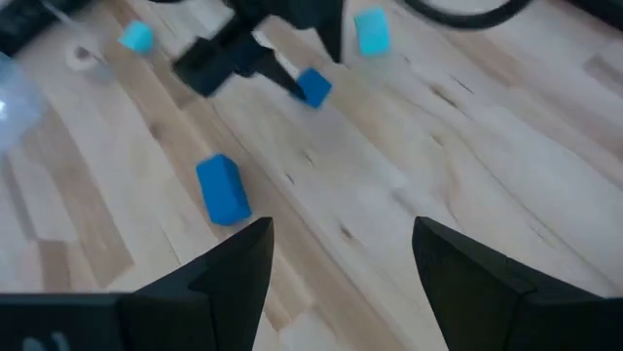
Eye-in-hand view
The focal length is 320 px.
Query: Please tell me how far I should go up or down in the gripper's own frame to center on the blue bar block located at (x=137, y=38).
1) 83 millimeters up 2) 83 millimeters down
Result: 1
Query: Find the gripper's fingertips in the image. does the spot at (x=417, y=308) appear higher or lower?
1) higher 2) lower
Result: 2
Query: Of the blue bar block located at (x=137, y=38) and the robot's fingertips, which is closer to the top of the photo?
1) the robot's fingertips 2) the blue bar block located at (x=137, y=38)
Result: 2
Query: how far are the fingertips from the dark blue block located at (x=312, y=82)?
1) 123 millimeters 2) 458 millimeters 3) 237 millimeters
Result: 3
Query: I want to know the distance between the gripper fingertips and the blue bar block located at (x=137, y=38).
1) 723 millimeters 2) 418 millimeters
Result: 2
